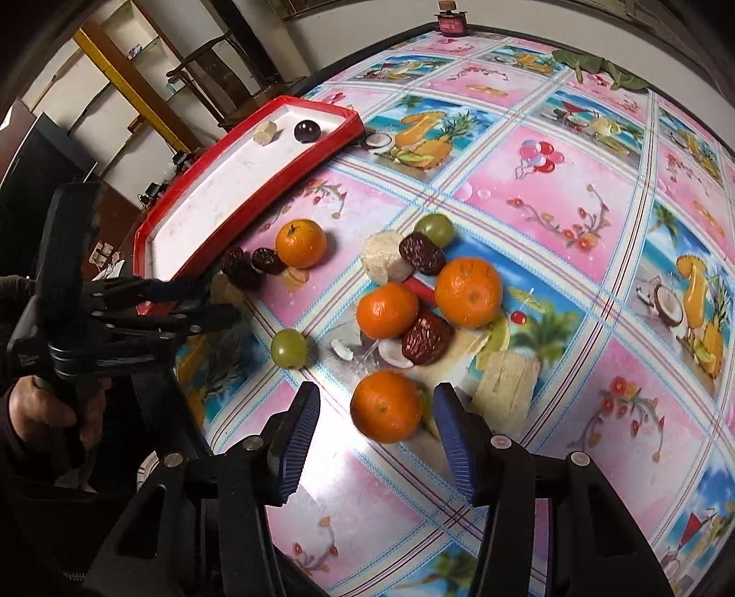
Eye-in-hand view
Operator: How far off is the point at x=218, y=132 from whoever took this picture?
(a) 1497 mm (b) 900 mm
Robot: a
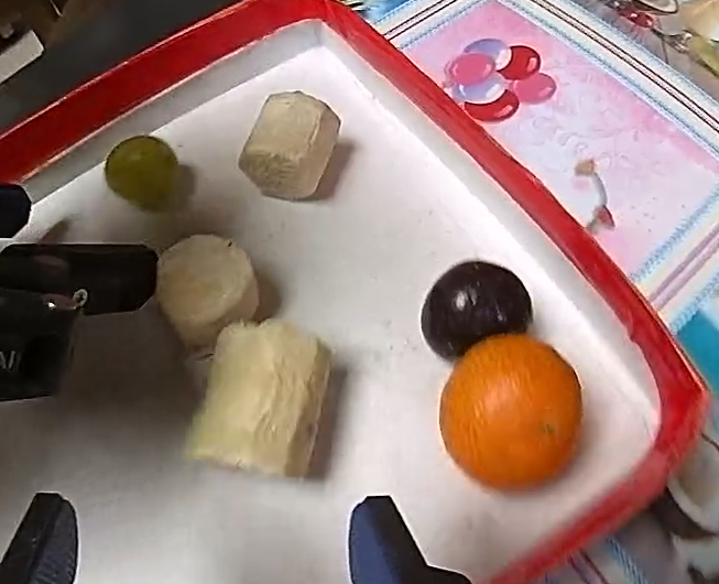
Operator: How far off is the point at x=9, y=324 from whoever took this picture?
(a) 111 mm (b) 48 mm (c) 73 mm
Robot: a
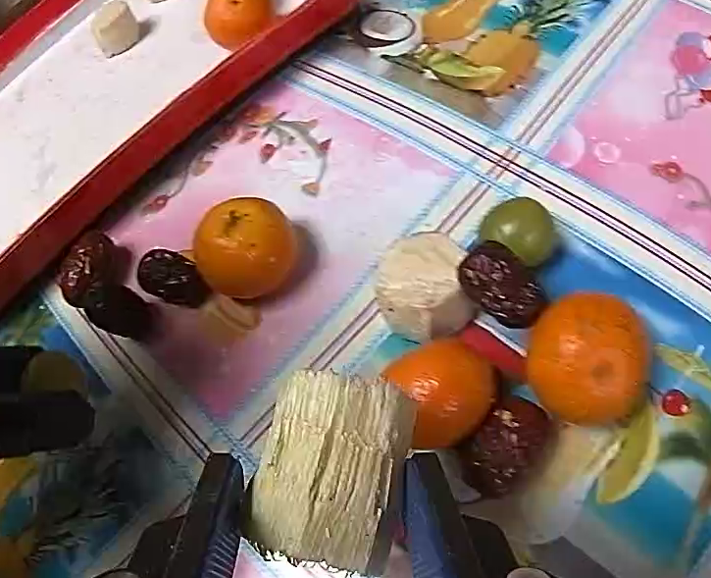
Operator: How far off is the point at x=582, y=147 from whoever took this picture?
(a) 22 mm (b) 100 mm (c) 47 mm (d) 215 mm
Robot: d
